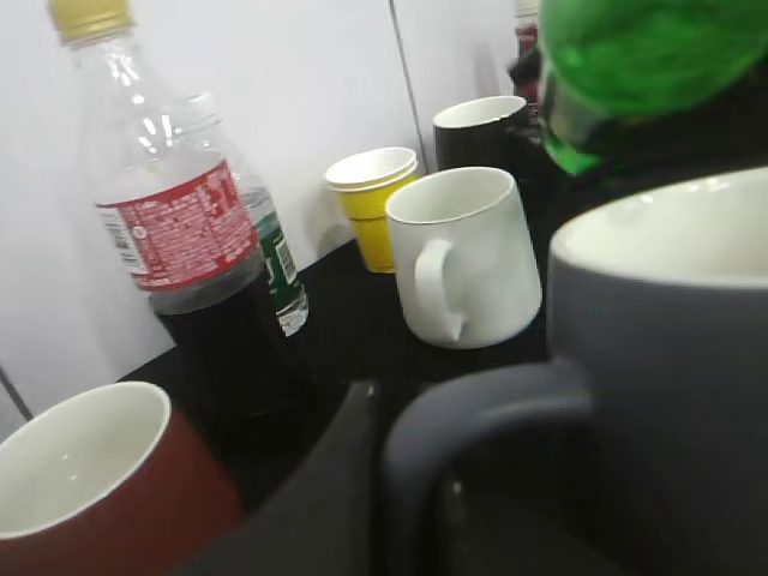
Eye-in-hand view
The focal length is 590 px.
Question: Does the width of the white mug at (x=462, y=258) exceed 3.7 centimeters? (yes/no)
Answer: Yes

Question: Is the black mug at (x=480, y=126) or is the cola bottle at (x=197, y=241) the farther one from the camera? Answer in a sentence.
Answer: Between the cola bottle at (x=197, y=241) and the black mug at (x=480, y=126), the one that lies farther from the camera is the black mug.

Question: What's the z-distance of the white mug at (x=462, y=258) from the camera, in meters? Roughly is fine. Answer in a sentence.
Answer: Relative to the camera, the white mug at (x=462, y=258) sits at a depth of 0.34 meters.

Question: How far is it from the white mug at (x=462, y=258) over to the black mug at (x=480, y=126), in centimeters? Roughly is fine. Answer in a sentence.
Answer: The actual distance between the white mug at (x=462, y=258) and the black mug at (x=480, y=126) is close to 21 centimeters.

